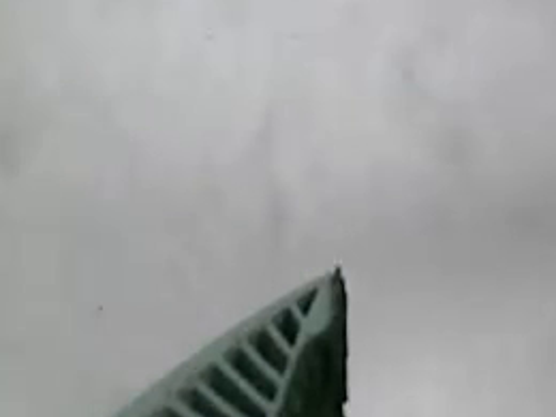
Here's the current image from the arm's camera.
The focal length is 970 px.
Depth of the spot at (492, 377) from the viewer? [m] 0.155
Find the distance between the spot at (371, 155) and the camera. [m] 0.158
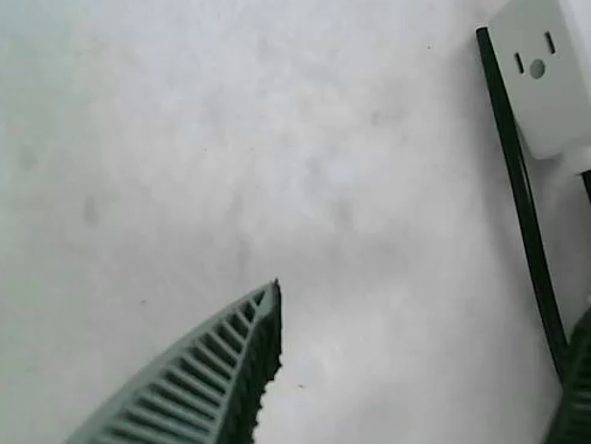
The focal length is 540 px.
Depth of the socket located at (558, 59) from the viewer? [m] 0.136
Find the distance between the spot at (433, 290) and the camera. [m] 0.155
